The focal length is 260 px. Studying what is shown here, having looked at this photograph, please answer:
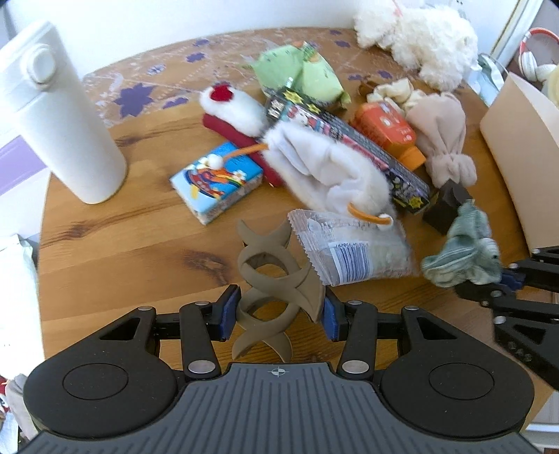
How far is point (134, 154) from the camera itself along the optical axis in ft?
0.800

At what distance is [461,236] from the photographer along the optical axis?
155 millimetres

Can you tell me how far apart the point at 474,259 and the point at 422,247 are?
73 mm

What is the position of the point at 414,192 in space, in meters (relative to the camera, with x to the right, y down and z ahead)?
(0.117, -0.032, 0.203)

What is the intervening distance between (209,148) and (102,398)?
244mm

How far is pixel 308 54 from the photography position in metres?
0.191

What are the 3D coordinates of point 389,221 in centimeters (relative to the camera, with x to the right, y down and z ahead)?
(7.9, -0.5, 17.6)

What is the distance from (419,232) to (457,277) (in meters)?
0.073

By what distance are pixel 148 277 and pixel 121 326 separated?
0.128 metres

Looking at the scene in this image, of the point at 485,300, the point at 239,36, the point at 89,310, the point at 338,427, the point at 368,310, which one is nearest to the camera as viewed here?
the point at 338,427

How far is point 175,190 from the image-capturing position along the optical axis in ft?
0.748

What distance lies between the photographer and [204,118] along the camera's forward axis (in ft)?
0.746

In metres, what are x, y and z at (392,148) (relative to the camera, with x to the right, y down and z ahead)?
(0.105, -0.075, 0.219)

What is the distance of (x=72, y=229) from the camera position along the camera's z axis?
0.205 m

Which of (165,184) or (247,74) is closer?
(165,184)

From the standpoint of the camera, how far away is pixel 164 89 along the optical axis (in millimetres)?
289

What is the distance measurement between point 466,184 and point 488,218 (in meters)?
0.068

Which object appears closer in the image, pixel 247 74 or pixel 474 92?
pixel 247 74

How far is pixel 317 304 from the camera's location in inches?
4.88

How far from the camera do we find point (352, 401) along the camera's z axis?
0.048 metres

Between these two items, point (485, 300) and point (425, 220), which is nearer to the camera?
point (485, 300)

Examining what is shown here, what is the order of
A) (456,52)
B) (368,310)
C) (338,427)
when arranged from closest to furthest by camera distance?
(338,427) < (368,310) < (456,52)

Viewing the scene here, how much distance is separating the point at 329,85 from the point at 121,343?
0.698ft
